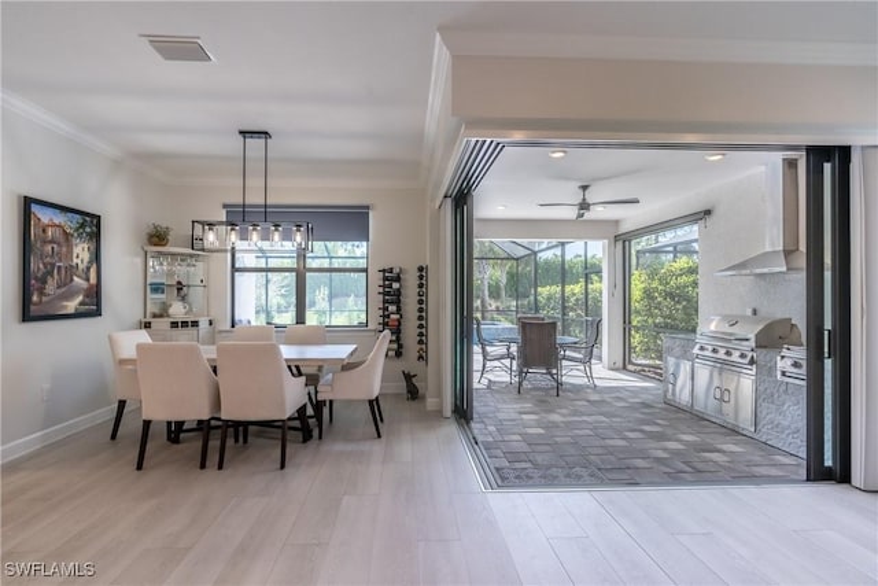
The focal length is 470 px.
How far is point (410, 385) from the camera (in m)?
5.387
